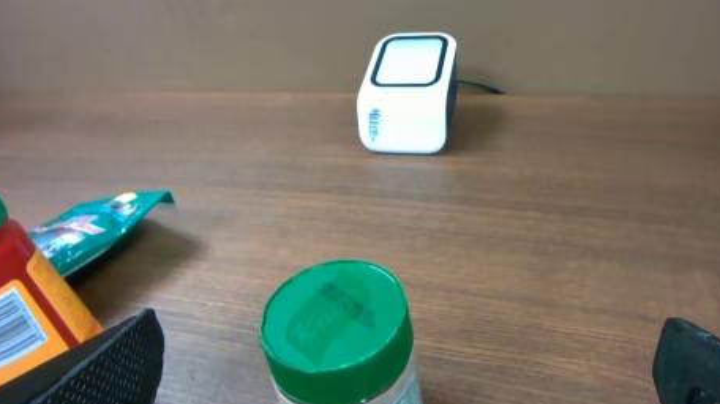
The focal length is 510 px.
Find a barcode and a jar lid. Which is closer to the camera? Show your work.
Barcode: at (0, 329), depth: about 25.0 cm
Jar lid: at (338, 330), depth: about 21.4 cm
Compare the depths: 21.4 < 25.0
Answer: jar lid
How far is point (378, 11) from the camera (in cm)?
62.3
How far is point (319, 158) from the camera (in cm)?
53.4
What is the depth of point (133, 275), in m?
0.40
